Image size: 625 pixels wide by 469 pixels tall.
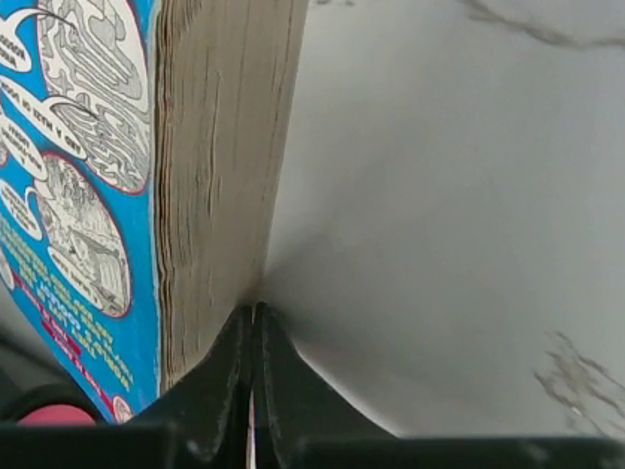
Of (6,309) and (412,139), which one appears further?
(6,309)

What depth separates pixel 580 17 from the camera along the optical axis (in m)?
0.076

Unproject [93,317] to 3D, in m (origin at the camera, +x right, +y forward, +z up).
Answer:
(-0.066, 0.169, -0.025)

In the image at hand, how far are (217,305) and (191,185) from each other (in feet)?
0.117

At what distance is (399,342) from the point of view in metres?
0.122

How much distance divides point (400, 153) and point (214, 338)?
0.239 ft

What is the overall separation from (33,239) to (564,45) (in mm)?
164

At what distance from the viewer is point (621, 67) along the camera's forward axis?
7.6cm

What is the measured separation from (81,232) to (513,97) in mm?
114

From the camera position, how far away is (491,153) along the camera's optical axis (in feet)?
0.300

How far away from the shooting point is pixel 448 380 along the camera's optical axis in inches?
4.61

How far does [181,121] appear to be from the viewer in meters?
0.109

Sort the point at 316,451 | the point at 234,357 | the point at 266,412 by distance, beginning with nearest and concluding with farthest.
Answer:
the point at 316,451, the point at 266,412, the point at 234,357

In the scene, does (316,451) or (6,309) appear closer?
(316,451)

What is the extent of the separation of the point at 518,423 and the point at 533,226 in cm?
4.0

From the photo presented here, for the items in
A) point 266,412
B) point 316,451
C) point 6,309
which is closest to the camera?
point 316,451

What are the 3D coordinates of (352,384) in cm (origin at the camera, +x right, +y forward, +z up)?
(0.9, 13.8, -3.5)

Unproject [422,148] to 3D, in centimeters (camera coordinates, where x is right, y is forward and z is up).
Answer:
(1.8, 9.9, 1.4)

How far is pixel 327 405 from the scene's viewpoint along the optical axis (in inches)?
3.31

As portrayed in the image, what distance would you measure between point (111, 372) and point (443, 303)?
0.113m

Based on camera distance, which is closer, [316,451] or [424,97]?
[316,451]

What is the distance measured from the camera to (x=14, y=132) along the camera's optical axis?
16.1cm

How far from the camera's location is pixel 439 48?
0.090 meters
